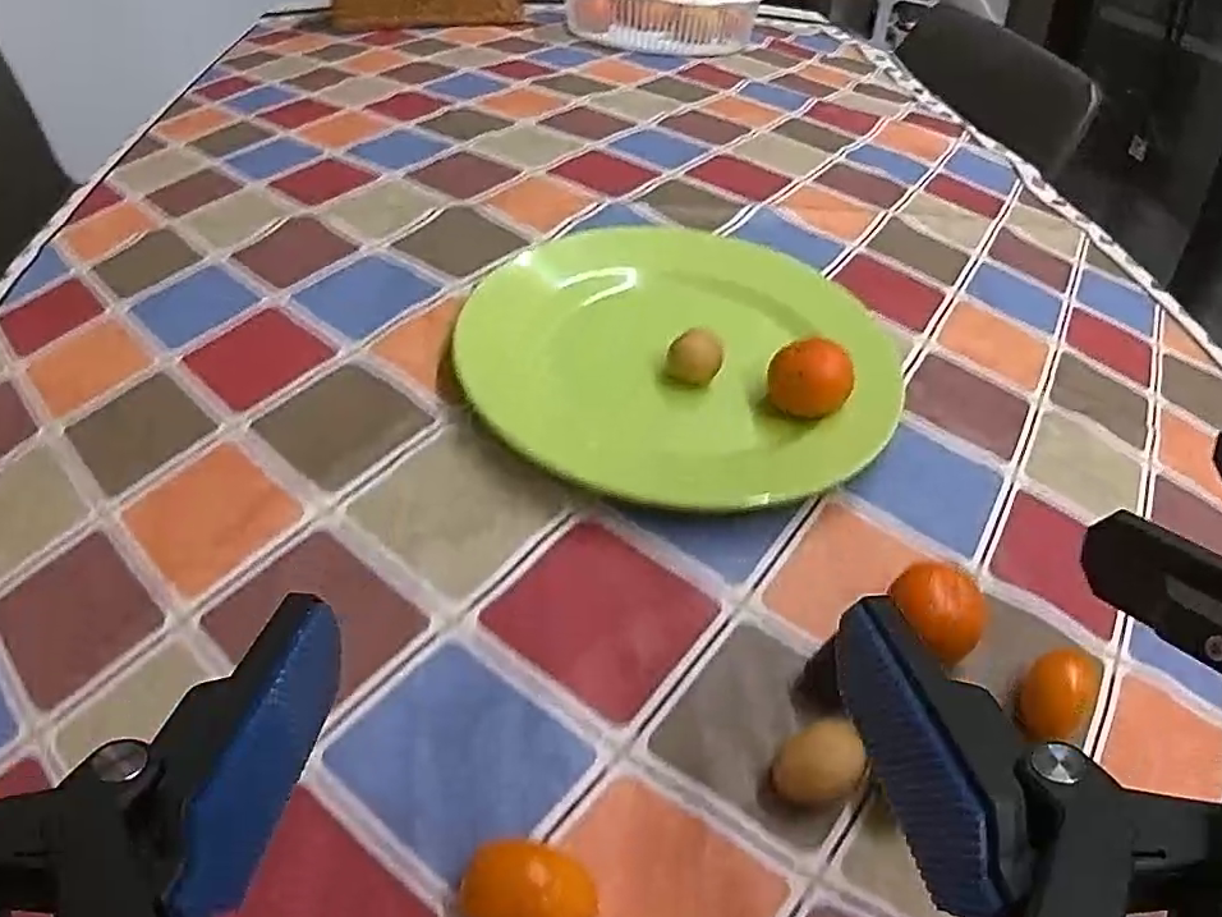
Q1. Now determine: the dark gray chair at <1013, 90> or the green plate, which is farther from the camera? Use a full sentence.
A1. Seen from the camera, of the dark gray chair at <1013, 90> and the green plate the further one is the dark gray chair.

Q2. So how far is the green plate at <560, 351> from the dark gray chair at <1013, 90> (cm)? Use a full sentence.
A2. The distance separating the green plate at <560, 351> and the dark gray chair at <1013, 90> is roughly 67.3 centimeters.

